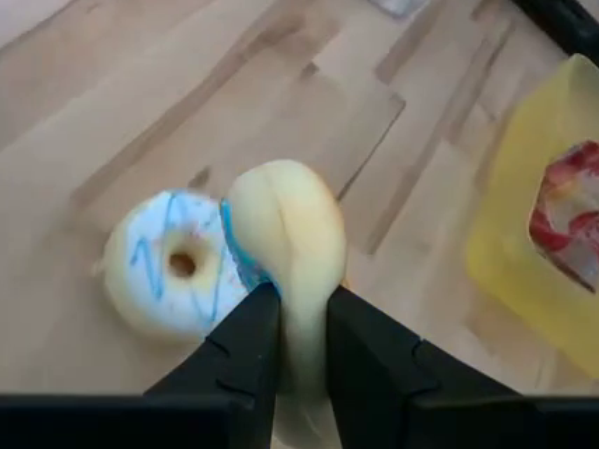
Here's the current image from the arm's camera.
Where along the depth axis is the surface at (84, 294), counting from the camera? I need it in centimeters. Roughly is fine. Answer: Around 24 centimeters.
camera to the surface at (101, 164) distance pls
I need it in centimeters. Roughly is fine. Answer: 26 centimeters from the camera.
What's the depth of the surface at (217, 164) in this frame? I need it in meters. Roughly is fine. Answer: Estimated at 0.30 meters.
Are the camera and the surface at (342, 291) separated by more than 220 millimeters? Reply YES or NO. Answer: NO
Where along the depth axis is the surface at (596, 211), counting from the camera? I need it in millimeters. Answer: About 450 millimeters.
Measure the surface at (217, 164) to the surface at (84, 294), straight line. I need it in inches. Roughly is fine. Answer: roughly 5 inches
